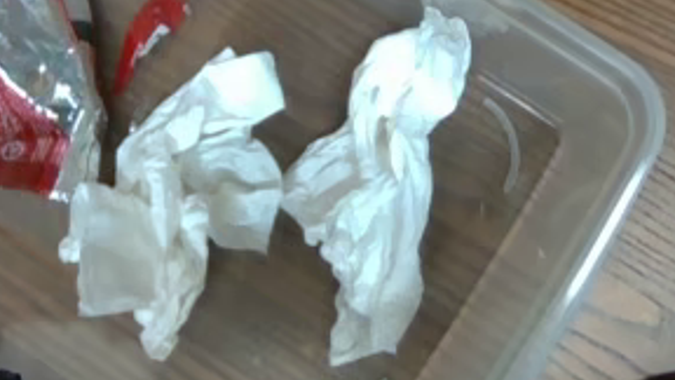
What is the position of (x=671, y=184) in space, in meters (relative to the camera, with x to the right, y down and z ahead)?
(0.135, -0.002, 0.297)

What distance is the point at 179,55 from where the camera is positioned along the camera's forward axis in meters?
0.324

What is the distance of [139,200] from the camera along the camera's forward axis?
0.967 ft

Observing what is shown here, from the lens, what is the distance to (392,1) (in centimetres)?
29.7

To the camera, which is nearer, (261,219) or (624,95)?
(624,95)

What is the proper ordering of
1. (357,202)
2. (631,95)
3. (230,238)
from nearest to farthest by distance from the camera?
(631,95), (357,202), (230,238)

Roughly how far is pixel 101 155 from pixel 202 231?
0.198ft

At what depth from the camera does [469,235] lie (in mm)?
309

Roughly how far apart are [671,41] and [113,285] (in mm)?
237

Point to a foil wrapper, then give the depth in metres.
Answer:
[1, 52], 0.307 metres

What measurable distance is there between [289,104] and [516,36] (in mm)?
119

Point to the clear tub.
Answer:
(596, 224)

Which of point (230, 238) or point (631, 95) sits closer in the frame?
point (631, 95)

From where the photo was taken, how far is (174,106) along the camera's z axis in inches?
12.02

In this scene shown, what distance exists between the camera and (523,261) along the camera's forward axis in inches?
12.07

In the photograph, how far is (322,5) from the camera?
12.32 inches

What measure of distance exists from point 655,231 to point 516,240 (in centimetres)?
5.6

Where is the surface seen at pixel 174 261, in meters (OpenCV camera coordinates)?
(-0.060, 0.026, 0.294)

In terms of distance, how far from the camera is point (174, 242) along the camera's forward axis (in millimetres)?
295
